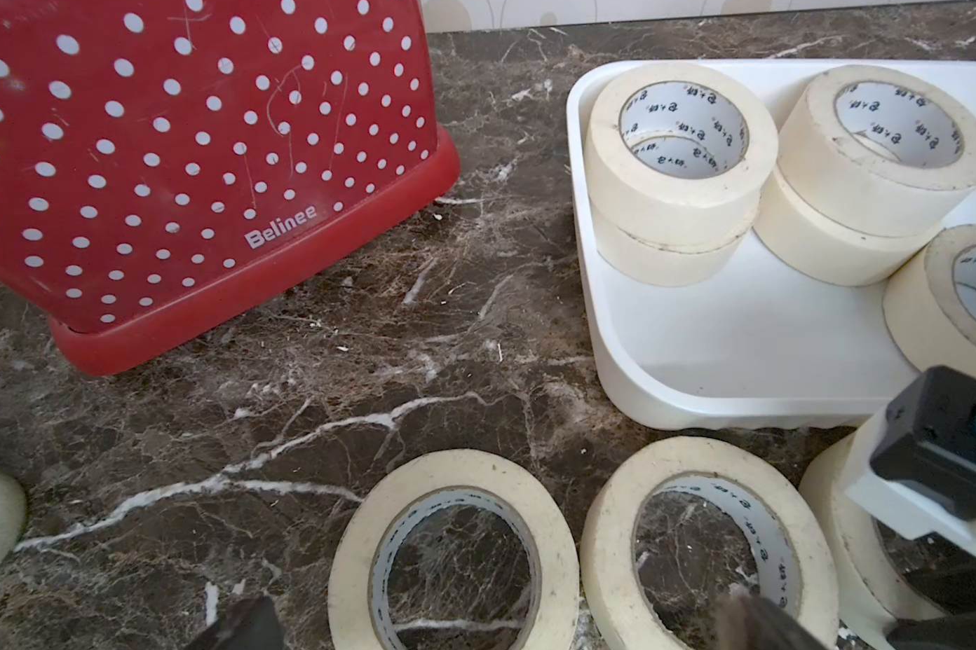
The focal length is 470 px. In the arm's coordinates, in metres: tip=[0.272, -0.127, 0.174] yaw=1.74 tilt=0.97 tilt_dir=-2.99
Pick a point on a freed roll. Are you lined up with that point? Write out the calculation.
Freed roll: at (352, 590)
Where the gripper would land if lowered straight down: (494, 626)
Gap right in the picture ≈ -0.065 m
Gap up in the picture ≈ 0.013 m
Picture right, in the arm's axes = (cos(yaw), sin(yaw)) = (cos(1.74), sin(1.74)) = (-0.168, 0.986)
Picture up, in the arm's axes = (-sin(yaw), cos(yaw)) = (-0.986, -0.168)
Move = gap right × picture right + gap up × picture up = -0.065 × (-0.168, 0.986) + 0.013 × (-0.986, -0.168) = (-0.002, -0.066) m
New position = tip + move = (0.272, -0.127) + (-0.002, -0.066) = (0.270, -0.193) m
Length of the move = √((-0.002)² + (-0.066)²) = 0.066 m
Lined up (within 0.02 m)? 0.066 ≥ 0.02, so no
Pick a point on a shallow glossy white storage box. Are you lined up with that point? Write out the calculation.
Shallow glossy white storage box: at (744, 327)
Where the gripper would land if lowered straight down: (494, 626)
Gap right in the picture ≈ 0.171 m
Gap up in the picture ≈ 0.168 m
Picture right, in the arm's axes = (cos(yaw), sin(yaw)) = (cos(1.74), sin(1.74)) = (-0.168, 0.986)
Picture up, in the arm's axes = (-sin(yaw), cos(yaw)) = (-0.986, -0.168)
Move = gap right × picture right + gap up × picture up = 0.171 × (-0.168, 0.986) + 0.168 × (-0.986, -0.168) = (-0.194, 0.140) m
New position = tip + move = (0.272, -0.127) + (-0.194, 0.140) = (0.078, 0.013) m
Length of the move = √((-0.194)² + 0.140²) = 0.239 m
Lined up (within 0.02 m)? 0.239 ≥ 0.02, so no
